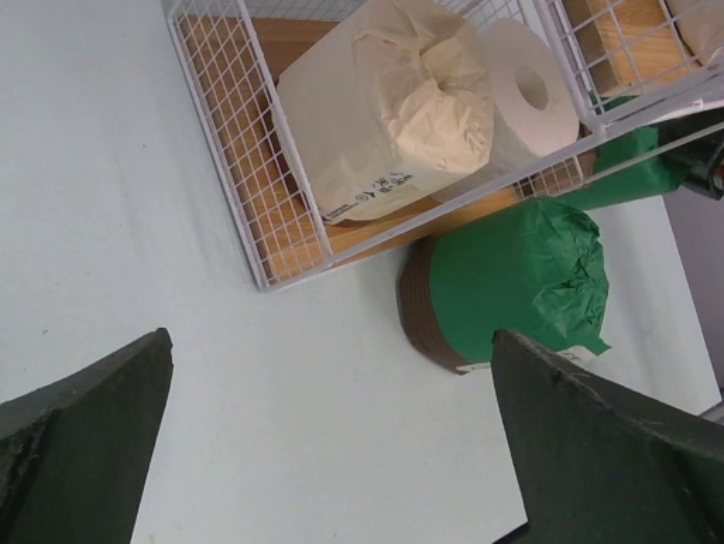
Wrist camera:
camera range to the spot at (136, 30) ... 0.347 m.
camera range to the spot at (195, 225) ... 0.344 m.
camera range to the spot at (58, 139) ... 0.303 m.
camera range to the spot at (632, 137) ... 0.505 m.
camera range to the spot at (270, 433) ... 0.344 m.
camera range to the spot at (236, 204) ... 0.362 m.
